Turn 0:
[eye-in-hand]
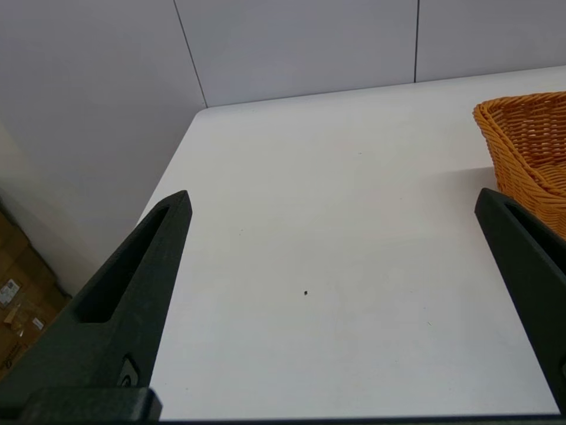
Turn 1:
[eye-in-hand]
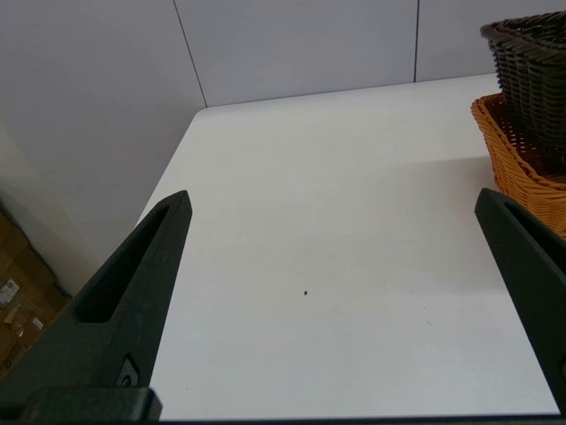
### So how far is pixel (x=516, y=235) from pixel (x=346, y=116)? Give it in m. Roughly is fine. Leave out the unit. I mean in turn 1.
0.56

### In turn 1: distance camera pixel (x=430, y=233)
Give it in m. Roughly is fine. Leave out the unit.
0.40

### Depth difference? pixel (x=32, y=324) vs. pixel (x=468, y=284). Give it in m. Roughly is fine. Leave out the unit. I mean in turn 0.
0.77

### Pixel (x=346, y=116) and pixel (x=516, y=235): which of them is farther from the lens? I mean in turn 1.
pixel (x=346, y=116)

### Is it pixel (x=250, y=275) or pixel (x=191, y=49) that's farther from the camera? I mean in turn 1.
pixel (x=191, y=49)

